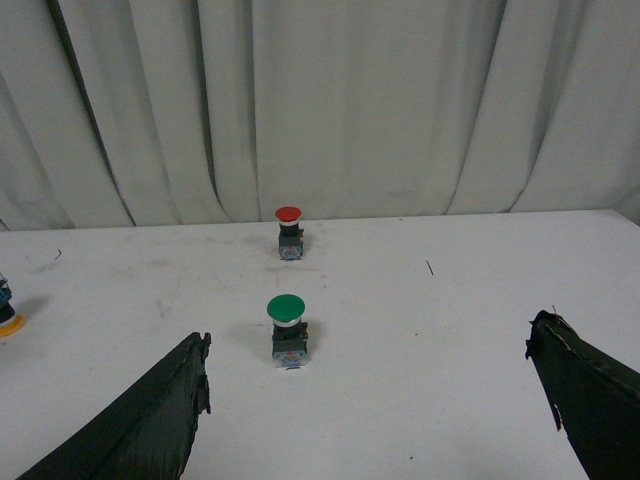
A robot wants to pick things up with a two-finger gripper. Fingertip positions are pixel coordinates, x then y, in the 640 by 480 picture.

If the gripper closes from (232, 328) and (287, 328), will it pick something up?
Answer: No

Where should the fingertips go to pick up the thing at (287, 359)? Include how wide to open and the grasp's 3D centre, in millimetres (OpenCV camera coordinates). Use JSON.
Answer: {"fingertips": [[260, 330], [315, 327]], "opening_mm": 58, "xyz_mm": [-35, 88, 417]}

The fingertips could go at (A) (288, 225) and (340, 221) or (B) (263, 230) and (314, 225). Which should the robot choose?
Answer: B

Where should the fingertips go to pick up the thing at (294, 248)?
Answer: [[270, 231], [308, 230]]

